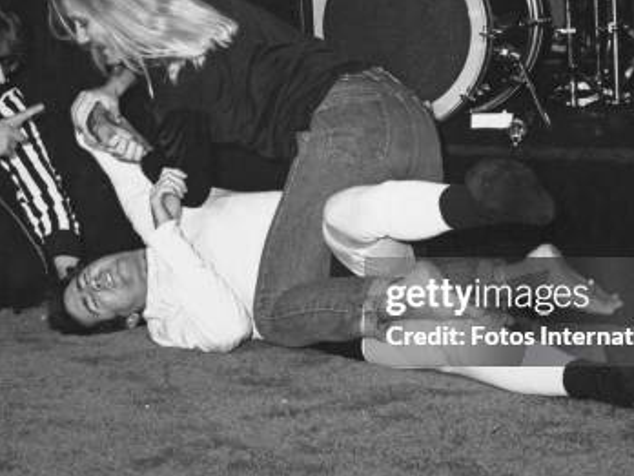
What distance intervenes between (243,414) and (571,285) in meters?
0.85

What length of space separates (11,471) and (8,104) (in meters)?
1.55

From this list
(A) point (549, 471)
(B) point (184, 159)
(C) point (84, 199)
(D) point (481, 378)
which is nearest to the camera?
(A) point (549, 471)

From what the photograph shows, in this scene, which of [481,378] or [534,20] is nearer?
[481,378]

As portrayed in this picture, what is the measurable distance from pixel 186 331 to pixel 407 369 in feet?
2.07

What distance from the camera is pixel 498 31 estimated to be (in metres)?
3.89

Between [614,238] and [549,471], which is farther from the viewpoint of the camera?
[614,238]

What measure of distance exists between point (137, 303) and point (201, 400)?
55 cm

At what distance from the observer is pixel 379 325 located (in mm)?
2655

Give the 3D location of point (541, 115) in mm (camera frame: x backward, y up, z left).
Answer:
(-3668, 383, -704)

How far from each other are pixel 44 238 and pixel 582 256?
1637mm

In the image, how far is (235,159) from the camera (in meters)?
3.84

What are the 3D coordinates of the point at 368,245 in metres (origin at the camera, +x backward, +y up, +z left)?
(-2.76, -0.02, -0.12)

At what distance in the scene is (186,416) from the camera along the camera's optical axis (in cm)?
262

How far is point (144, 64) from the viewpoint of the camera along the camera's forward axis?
3.07 metres

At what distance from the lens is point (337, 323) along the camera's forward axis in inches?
107

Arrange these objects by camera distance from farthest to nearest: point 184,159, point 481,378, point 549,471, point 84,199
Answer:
1. point 84,199
2. point 184,159
3. point 481,378
4. point 549,471

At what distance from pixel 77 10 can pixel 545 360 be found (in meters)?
1.66

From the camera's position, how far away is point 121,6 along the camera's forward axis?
3.05 metres

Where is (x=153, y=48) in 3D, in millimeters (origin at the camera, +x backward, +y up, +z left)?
(-3029, 498, 428)

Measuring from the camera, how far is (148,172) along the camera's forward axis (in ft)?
10.7

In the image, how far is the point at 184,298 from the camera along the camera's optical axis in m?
3.00
